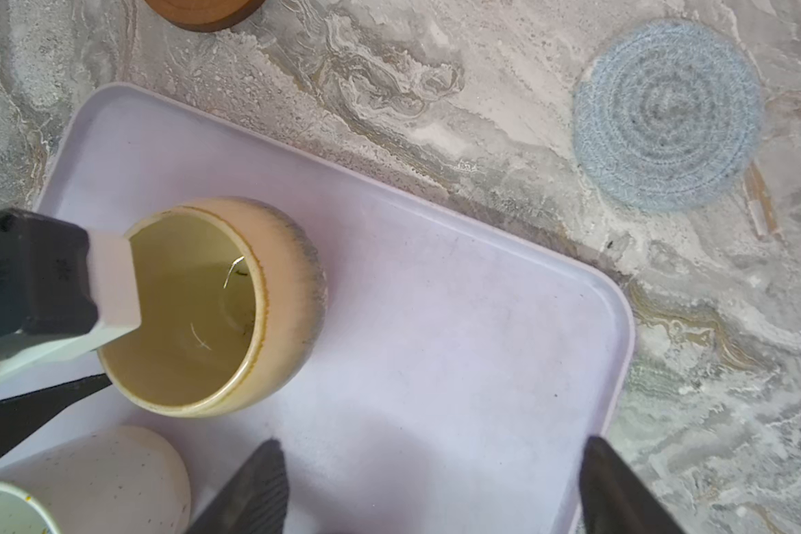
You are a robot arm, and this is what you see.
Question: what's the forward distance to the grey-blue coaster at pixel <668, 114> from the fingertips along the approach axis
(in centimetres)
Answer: That'd be 20.5 centimetres.

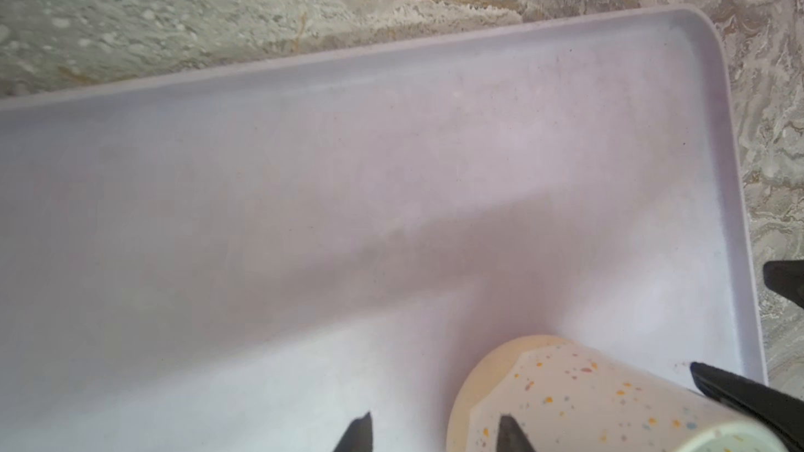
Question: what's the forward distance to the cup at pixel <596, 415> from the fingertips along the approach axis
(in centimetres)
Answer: That'd be 1.2 centimetres.

